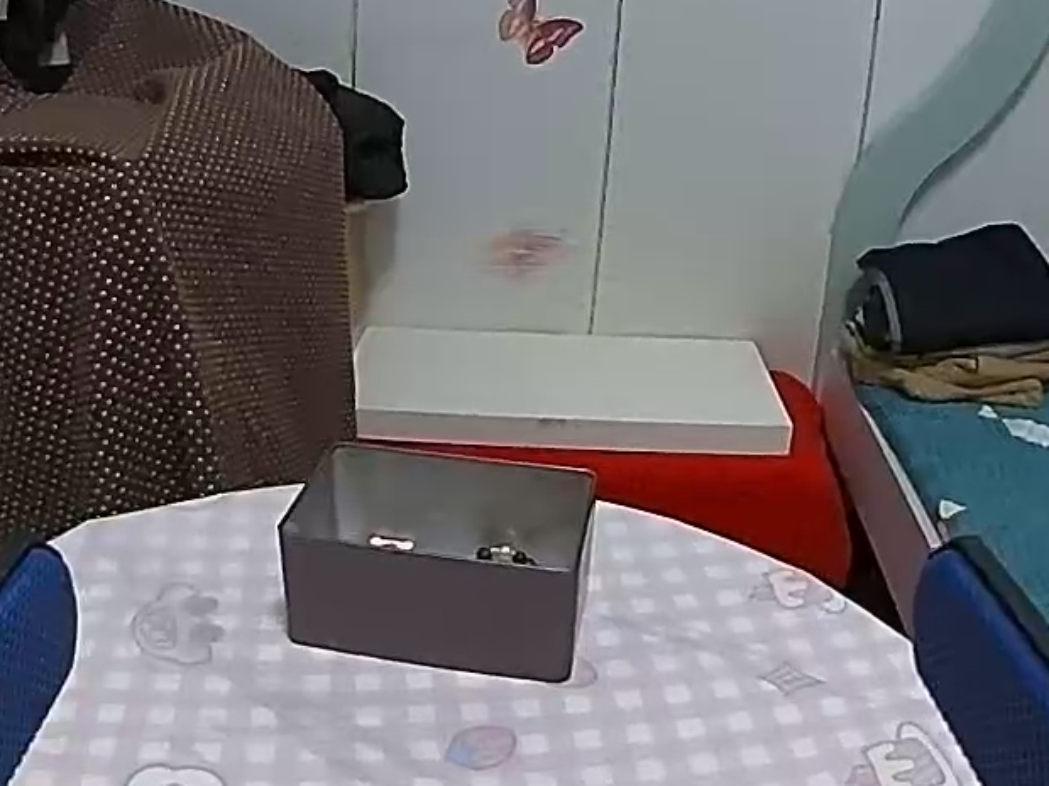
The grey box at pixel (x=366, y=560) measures 5.6 inches across.
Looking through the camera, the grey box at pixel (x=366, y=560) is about 18.5 inches away.
